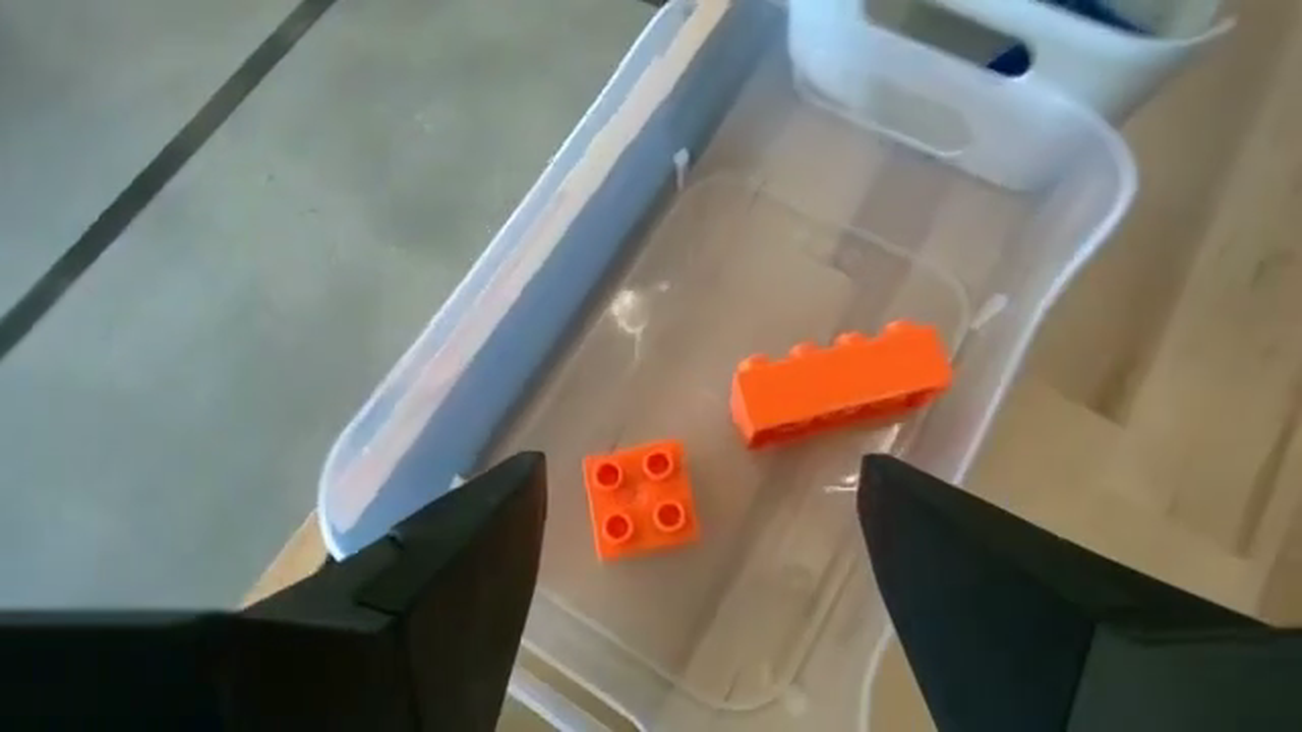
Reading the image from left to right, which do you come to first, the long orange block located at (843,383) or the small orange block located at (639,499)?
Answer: The small orange block
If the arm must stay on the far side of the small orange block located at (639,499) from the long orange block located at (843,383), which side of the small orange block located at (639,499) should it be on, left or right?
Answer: Left
